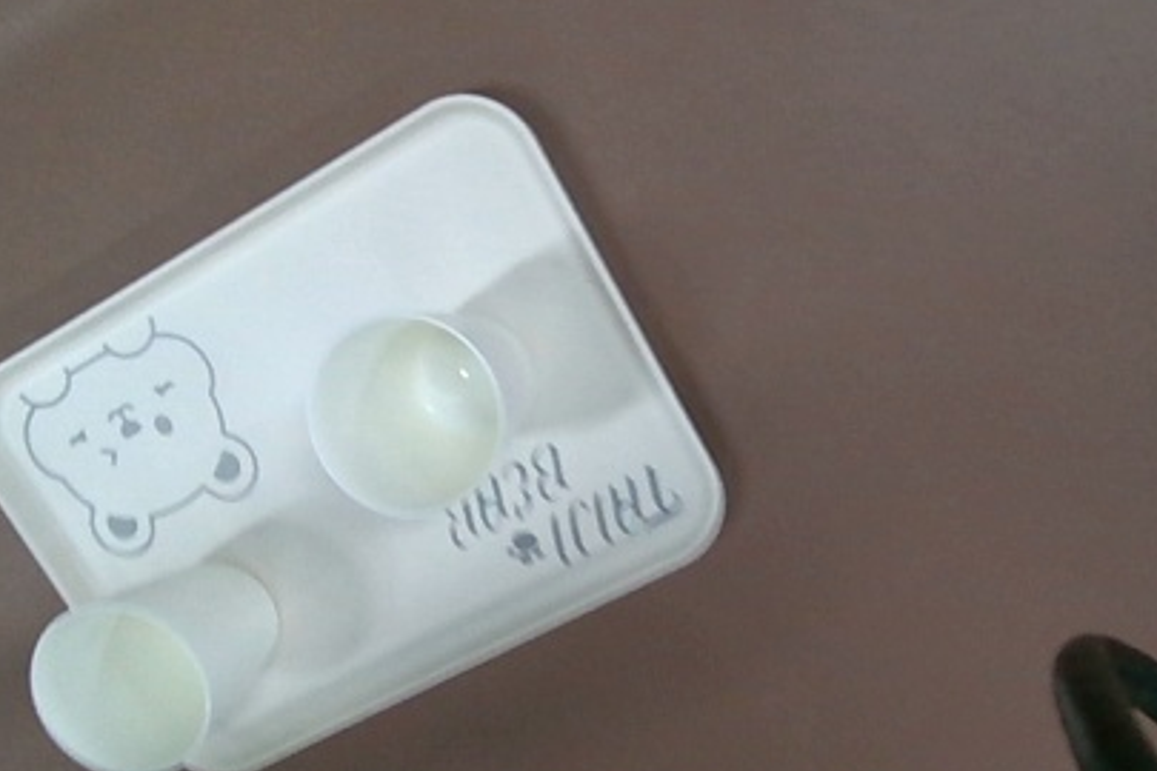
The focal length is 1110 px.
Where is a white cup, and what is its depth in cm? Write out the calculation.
Pixel: (132, 672)
Endpoints: (69, 752), (224, 565)
Apparent span = sqrt((224 - 69)**2 + (752 - 565)**2) = 243 px
True span ~ 10.1 cm
Depth = focal length * true span / apparent span = 1110 * 10.1 / 243 = 46.1 cm
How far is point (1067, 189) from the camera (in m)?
0.45
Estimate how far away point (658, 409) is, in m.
0.48
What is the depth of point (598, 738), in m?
0.52
